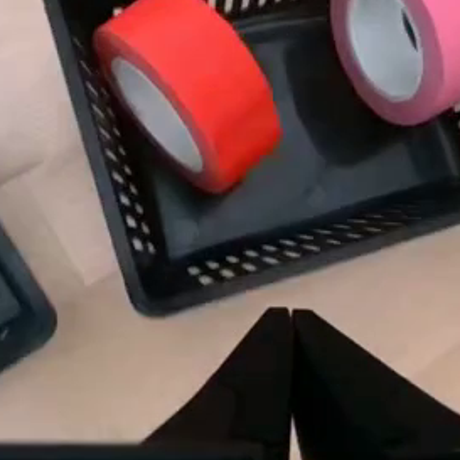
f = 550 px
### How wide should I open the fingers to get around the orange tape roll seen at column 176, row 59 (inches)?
~2.3 in

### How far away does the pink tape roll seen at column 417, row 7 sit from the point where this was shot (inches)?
~6.2 in

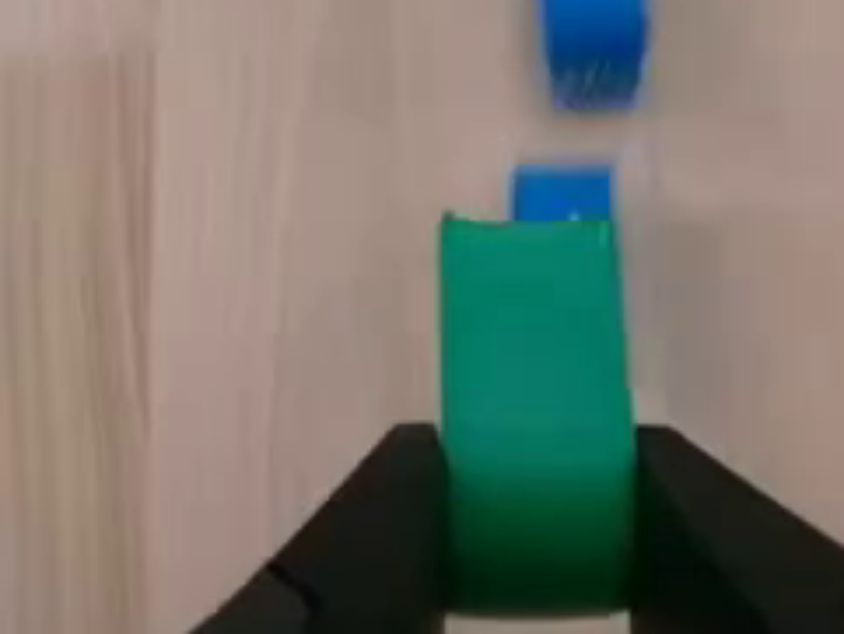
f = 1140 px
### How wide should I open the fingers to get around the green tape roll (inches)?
~0.6 in

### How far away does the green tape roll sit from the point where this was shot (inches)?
~3.9 in

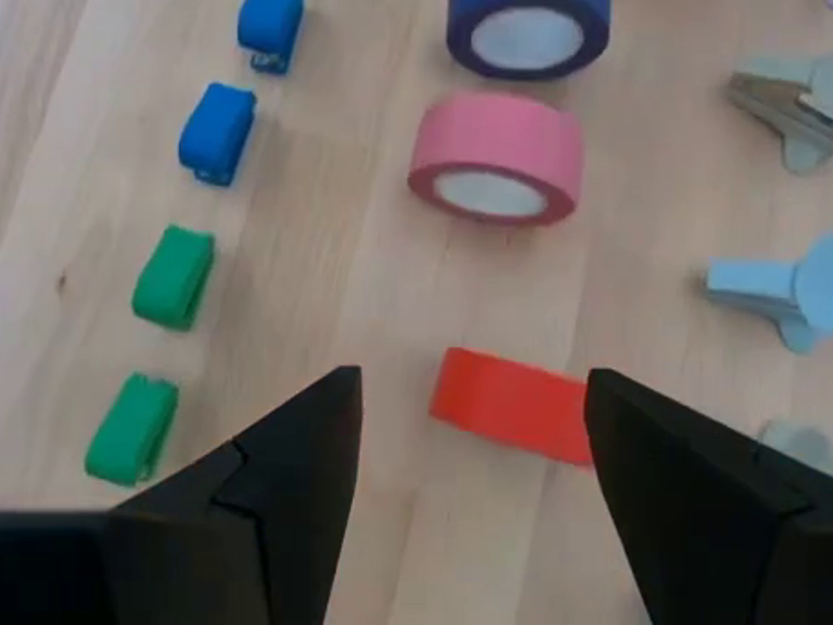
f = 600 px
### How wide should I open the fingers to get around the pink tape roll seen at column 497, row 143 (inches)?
~2.3 in

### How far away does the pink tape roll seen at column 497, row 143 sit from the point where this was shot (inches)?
~7.3 in

